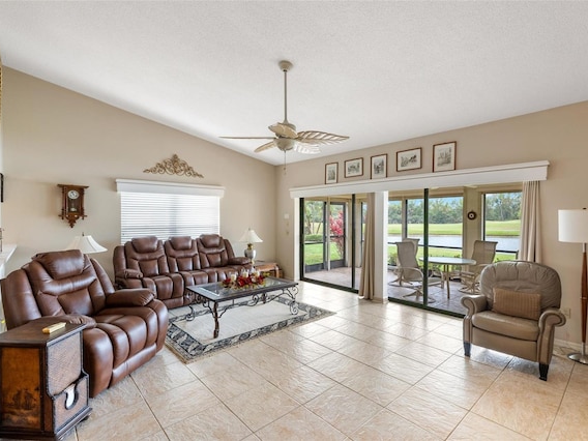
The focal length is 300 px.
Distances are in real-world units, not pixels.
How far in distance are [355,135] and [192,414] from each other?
418 cm

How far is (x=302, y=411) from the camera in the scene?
2.31m

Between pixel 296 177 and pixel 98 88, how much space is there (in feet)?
12.6

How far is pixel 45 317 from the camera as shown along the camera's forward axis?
245 cm

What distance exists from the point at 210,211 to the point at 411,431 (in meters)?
5.16

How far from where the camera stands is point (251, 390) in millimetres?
2584

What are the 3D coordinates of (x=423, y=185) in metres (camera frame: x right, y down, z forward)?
(1.98, -0.53, 4.60)

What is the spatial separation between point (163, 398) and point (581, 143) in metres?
4.86

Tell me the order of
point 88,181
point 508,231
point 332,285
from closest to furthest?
point 508,231 < point 88,181 < point 332,285

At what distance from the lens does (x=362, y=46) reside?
2.66 meters

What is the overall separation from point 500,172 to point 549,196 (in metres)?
0.58

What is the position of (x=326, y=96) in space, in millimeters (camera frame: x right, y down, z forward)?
(402, -1511, 3705)

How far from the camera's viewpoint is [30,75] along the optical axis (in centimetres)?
438

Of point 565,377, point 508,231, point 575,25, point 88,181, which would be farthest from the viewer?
point 88,181

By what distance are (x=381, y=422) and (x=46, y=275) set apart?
312 cm

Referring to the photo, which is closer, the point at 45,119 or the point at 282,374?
the point at 282,374

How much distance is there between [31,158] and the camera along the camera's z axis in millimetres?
4418

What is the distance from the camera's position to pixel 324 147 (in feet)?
18.4

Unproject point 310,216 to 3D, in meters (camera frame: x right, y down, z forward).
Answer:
(0.37, -0.08, 6.91)

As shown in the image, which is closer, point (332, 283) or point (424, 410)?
point (424, 410)

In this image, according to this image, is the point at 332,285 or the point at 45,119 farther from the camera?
the point at 332,285

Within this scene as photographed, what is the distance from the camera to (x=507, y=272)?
131 inches

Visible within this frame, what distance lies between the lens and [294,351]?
10.9ft
